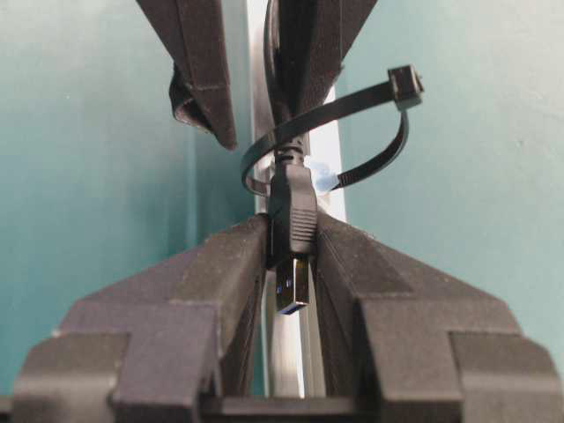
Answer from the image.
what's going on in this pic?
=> A close-up of dark gripper jaws around a small black part with a metal end, with a looped zip tie above it and a blue-green surface behind.
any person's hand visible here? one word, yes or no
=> No
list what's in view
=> Dark gripper fingers, a black plug-like part with a shiny metal tip, a black cable tie, a pale vertical strip and a teal background.
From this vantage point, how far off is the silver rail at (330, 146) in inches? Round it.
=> 7
